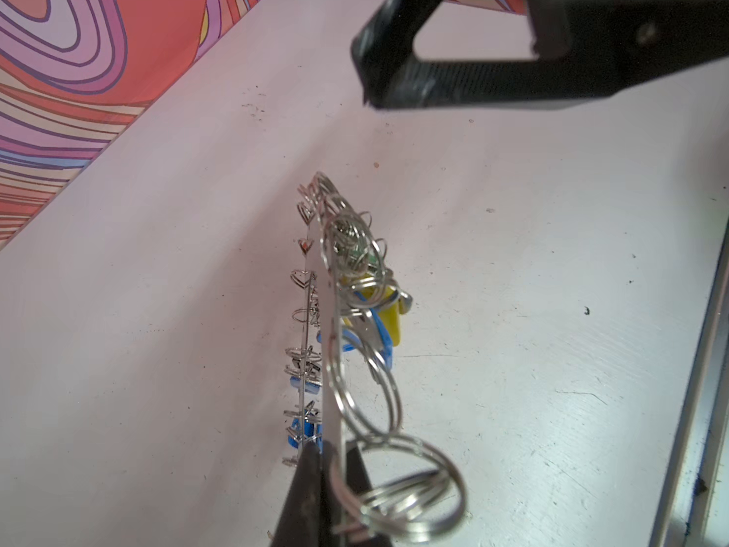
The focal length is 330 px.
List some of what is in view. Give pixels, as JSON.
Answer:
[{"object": "keyring", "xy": [329, 317]}, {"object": "yellow tag", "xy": [389, 313]}]

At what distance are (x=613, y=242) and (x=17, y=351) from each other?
627 mm

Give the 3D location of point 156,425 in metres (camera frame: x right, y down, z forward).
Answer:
(-0.193, 0.132, 0.286)

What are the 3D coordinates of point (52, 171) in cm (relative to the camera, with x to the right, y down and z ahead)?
(-45.9, -14.0, 43.9)

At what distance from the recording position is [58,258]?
379 millimetres

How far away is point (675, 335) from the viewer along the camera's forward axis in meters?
0.30

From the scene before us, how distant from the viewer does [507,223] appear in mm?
354

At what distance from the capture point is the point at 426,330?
1.023 feet

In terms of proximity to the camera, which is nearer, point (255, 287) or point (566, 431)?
point (566, 431)

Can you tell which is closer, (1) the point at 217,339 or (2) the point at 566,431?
(2) the point at 566,431

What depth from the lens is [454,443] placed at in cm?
27.1

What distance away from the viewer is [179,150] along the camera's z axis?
44.4 centimetres

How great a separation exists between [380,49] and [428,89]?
0.049ft

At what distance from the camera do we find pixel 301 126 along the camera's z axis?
44.2cm

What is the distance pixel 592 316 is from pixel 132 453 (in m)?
0.42

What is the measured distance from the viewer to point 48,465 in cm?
27.6

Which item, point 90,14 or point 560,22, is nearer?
point 560,22

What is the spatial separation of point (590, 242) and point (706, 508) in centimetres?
19.7
